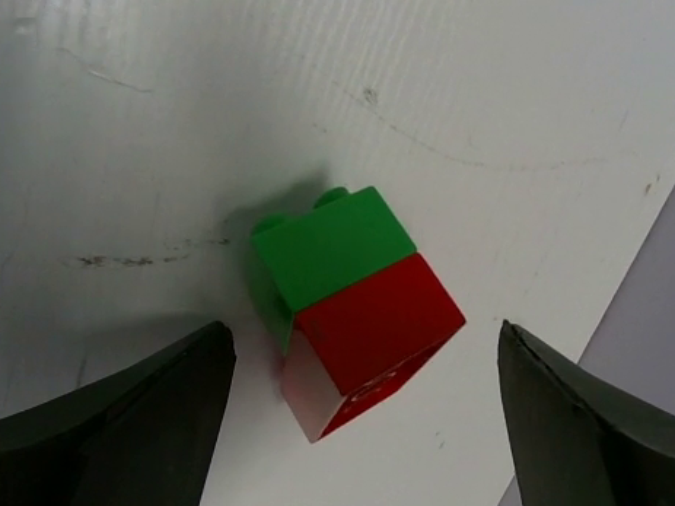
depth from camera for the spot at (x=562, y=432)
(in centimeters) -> Measured from the camera, the spot at (x=562, y=432) is 8.9 centimeters away.
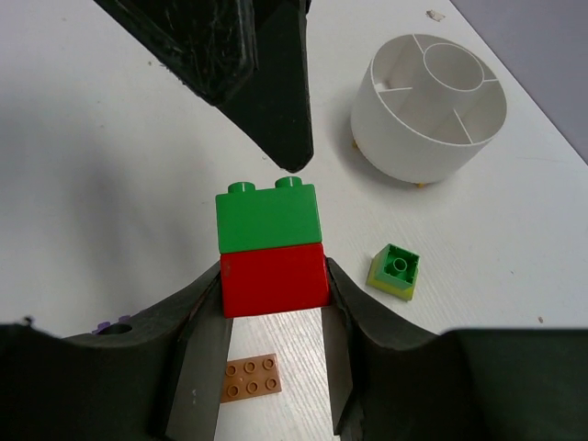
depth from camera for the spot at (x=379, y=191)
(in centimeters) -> Measured from the camera, the spot at (x=379, y=191) is 41.2 centimeters away.
